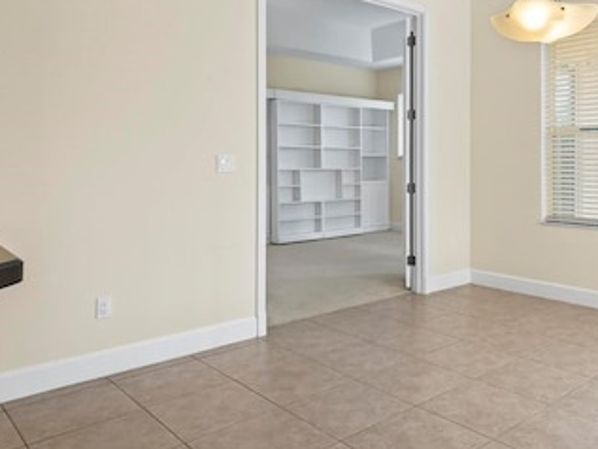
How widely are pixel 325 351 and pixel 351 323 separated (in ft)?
1.96

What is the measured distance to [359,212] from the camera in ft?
29.7

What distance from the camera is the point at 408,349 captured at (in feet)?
11.3

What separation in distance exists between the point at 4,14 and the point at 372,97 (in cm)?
709

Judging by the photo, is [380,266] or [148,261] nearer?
[148,261]

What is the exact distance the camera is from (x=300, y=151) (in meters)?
8.41

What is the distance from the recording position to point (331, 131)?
8659mm

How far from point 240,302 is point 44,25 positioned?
6.58ft

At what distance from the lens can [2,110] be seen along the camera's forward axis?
3008mm

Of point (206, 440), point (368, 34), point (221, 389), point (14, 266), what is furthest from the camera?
point (368, 34)

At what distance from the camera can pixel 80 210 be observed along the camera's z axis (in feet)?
10.7

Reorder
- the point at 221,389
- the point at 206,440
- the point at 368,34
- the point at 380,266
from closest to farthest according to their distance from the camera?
the point at 206,440 → the point at 221,389 → the point at 380,266 → the point at 368,34

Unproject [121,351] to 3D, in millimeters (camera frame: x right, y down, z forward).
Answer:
(-965, 705, 3454)

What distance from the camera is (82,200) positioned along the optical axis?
326 centimetres

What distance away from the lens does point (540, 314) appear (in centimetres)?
398

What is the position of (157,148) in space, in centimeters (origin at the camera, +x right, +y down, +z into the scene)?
(-82, -48, 343)

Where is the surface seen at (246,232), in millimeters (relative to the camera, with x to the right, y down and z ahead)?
(-325, 41, 3829)

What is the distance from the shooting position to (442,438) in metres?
2.36

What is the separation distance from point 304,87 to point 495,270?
15.9ft

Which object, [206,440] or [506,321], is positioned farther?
[506,321]

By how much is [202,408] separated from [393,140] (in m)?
7.18

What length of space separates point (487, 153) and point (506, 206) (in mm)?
544
